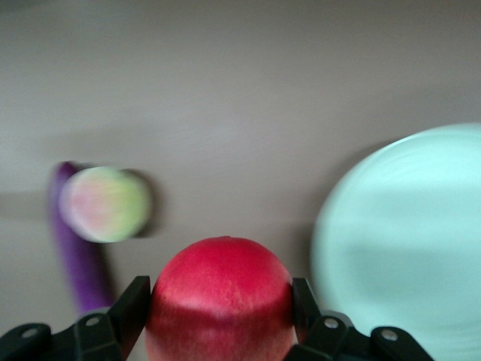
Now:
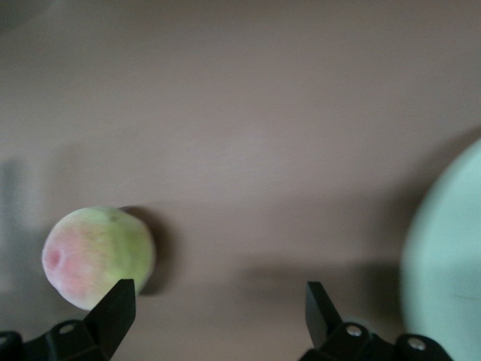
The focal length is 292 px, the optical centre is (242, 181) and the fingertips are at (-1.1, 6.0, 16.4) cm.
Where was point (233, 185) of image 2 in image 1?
[211, 162]
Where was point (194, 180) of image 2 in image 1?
[181, 155]
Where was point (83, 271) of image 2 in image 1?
[98, 213]
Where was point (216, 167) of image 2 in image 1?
[199, 147]
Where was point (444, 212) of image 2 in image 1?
[345, 194]
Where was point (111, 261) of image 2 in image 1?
[118, 208]
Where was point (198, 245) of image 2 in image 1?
[181, 203]
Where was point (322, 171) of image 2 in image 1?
[276, 159]
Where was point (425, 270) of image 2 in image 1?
[328, 230]
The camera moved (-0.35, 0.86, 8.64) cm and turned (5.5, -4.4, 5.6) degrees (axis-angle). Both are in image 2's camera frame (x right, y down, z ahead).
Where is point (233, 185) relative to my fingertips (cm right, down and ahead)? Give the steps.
In image 1: (211, 162)
Lens distortion: small
Corrected for the turn = (211, 162) rotated by (-5.5, 4.4, -5.6) degrees = (233, 192)
Disparity in y = 192 − 185 = 7 px, too small to triangulate
Depth by eye ≈ 23.6 cm
Right of the camera = (x − centre x) × depth / focal length = (233 − 242) × 23.6 / 292 = -0.7 cm
Down from the camera = (y − centre y) × depth / focal length = (185 − 181) × 23.6 / 292 = 0.3 cm
Offset = (right, down, depth) − fingertips = (-0.7, 0.3, 23.6) − (-1.1, 6.0, 16.4) = (0.4, -5.7, 7.2) cm
Would the fingertips close on that exact spot? no
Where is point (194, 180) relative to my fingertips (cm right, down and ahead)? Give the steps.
In image 1: (181, 155)
Lens distortion: small
Corrected for the turn = (181, 155) rotated by (-5.5, 4.4, -5.6) degrees = (203, 188)
Disparity in x = 203 − 194 = 9 px, too small to triangulate
Depth by eye ≈ 24.6 cm
Right of the camera = (x − centre x) × depth / focal length = (194 − 242) × 24.6 / 292 = -4.0 cm
Down from the camera = (y − centre y) × depth / focal length = (180 − 181) × 24.6 / 292 = -0.1 cm
Offset = (right, down, depth) − fingertips = (-4.0, -0.1, 24.6) − (-1.1, 6.0, 16.4) = (-2.9, -6.1, 8.2) cm
Would the fingertips close on that exact spot? no
